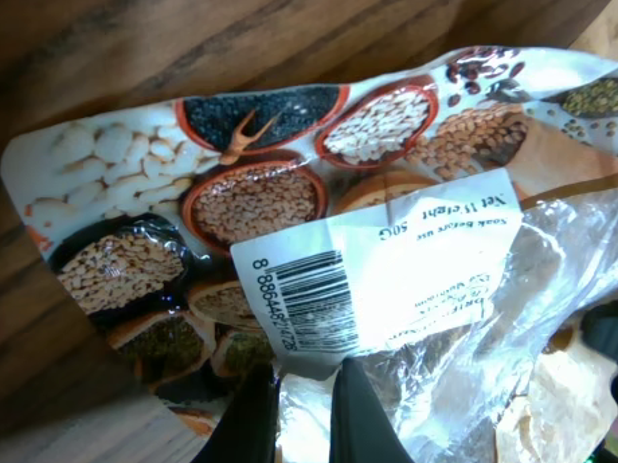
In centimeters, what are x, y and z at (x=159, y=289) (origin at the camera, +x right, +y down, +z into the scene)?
(-2.6, 1.0, 7.3)

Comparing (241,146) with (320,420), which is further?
(320,420)

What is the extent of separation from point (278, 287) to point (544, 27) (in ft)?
0.32

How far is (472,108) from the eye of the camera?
95mm

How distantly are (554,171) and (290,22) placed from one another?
67 millimetres

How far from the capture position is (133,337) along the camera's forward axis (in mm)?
75

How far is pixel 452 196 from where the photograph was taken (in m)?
0.08

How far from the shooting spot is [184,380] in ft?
0.27

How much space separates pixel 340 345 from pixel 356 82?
5.1 cm

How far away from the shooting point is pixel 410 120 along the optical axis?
8.7 centimetres

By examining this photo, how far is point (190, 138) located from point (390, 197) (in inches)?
1.43

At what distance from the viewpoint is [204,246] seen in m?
0.07

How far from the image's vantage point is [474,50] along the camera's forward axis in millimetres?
91

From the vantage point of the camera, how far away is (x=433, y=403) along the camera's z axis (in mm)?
105

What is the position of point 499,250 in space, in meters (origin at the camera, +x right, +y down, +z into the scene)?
(0.039, 0.004, 0.093)

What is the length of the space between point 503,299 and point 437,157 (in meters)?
0.04

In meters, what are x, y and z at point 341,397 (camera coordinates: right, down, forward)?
(0.006, 0.029, 0.076)

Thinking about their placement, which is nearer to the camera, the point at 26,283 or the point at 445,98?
the point at 26,283

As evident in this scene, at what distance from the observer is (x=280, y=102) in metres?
0.07

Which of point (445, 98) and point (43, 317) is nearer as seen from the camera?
point (43, 317)

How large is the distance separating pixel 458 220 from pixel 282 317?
38 mm
